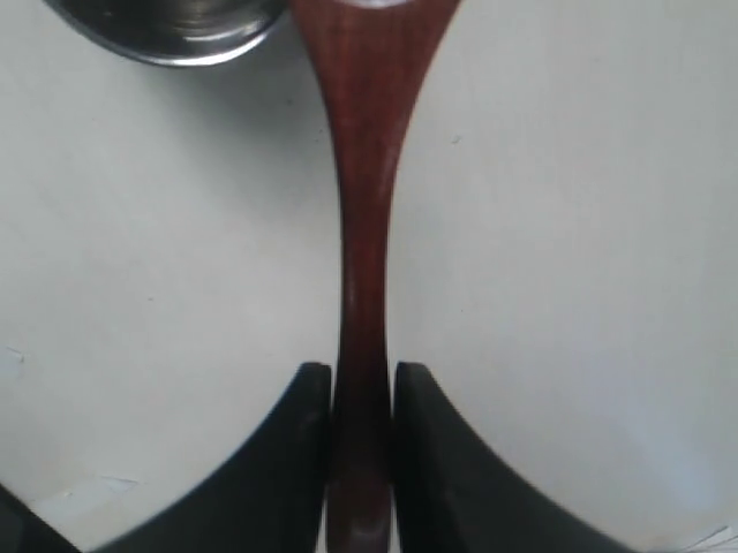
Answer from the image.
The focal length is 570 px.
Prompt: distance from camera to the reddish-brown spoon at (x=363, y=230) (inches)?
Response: approx. 3.7 inches

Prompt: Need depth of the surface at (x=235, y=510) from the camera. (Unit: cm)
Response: approx. 6.7 centimetres

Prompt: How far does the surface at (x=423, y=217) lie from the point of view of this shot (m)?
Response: approx. 0.262 metres

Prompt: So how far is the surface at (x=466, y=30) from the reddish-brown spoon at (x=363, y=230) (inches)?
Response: approx. 6.2 inches

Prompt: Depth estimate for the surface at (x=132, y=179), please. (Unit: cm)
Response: approx. 22.4 centimetres

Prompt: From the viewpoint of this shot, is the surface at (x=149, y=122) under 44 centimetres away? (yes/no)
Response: yes

